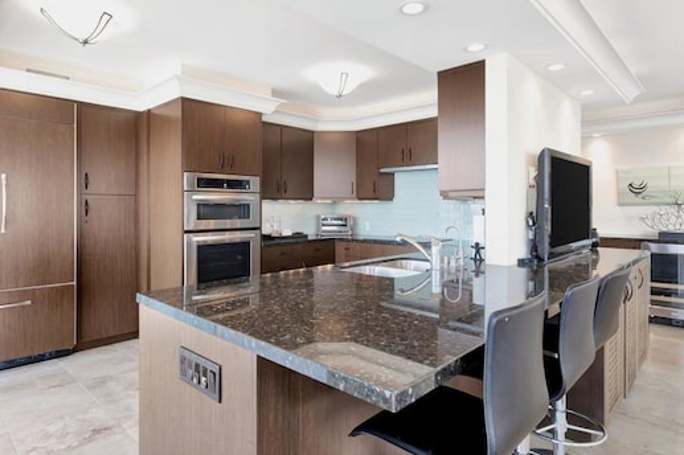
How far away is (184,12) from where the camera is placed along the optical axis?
2.57 m

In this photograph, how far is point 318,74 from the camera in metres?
3.81

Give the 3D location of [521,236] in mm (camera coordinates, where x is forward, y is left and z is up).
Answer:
(2896, -1213, -55)

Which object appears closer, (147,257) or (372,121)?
(147,257)

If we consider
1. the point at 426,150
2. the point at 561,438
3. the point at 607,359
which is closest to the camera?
the point at 561,438

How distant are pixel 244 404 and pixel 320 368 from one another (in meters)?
0.35

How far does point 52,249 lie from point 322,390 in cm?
319

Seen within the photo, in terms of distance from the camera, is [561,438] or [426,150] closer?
[561,438]

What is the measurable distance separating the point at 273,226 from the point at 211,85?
2.08 m

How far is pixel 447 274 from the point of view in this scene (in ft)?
7.56

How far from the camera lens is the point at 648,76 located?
3.76 m

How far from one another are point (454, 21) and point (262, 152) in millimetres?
2808

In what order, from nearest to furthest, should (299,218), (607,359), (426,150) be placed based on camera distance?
1. (607,359)
2. (426,150)
3. (299,218)

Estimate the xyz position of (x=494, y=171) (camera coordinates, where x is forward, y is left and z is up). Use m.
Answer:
(2.75, -0.98, 0.37)

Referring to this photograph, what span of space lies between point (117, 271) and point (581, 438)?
3787 mm

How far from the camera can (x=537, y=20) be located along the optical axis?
2140 millimetres

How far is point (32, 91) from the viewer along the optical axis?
10.8 ft

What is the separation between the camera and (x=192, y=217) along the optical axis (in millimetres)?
3588

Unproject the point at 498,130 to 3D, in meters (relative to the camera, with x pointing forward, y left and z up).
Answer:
(2.71, -1.00, 0.62)

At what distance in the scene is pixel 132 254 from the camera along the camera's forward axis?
3987 mm

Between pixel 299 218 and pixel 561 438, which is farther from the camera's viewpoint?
pixel 299 218

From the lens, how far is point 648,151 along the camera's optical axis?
5.05m

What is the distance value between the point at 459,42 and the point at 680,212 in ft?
13.3
